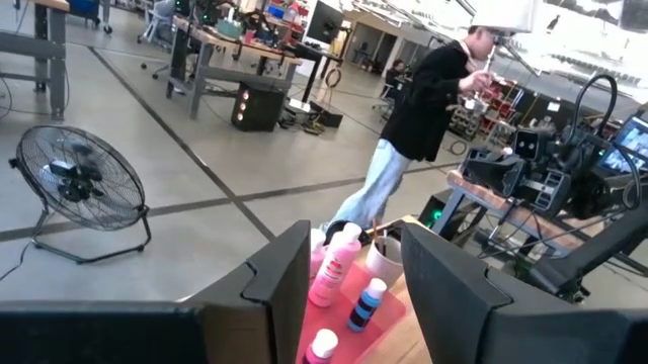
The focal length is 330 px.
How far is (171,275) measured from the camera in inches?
62.62

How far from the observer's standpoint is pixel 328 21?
377.3 centimetres

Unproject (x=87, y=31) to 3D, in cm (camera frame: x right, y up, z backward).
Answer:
(-356.4, 228.7, -484.5)

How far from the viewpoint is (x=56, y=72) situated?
2306mm

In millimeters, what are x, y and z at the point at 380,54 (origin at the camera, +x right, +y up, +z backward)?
(952, 2298, -5748)

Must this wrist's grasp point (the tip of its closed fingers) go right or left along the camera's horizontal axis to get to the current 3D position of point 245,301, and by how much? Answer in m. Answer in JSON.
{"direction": "left", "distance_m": 0.025}

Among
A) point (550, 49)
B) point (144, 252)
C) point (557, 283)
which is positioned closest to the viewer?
point (557, 283)

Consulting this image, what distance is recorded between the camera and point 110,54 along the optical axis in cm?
434.5

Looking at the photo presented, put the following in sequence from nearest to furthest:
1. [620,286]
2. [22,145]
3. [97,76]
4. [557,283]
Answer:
[557,283]
[22,145]
[620,286]
[97,76]

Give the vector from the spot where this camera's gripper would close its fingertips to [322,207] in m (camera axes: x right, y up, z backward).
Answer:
(-0.040, -0.176, -2.661)

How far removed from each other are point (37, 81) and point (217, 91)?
1723 millimetres

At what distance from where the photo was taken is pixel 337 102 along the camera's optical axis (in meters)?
5.87

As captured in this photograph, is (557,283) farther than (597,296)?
No

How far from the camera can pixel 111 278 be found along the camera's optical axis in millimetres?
1456

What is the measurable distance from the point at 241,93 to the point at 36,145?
96.29 inches

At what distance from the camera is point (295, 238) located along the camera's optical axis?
0.298ft

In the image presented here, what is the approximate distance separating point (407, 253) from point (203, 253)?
1.88 meters

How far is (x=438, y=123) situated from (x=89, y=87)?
131.16 inches

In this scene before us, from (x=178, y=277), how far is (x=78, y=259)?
0.43 metres

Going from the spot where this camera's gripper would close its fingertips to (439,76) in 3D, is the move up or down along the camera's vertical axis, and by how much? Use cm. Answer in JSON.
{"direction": "up", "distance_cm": 55.2}

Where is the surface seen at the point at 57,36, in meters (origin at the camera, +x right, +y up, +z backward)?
(-1.846, 1.016, -2.227)

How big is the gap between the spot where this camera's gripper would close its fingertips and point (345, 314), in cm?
52.4

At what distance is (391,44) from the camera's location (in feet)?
18.56

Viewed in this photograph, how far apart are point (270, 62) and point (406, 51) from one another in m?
2.73

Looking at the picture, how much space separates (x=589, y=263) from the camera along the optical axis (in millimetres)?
659

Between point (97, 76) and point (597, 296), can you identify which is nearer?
point (597, 296)

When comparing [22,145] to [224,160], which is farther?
[224,160]
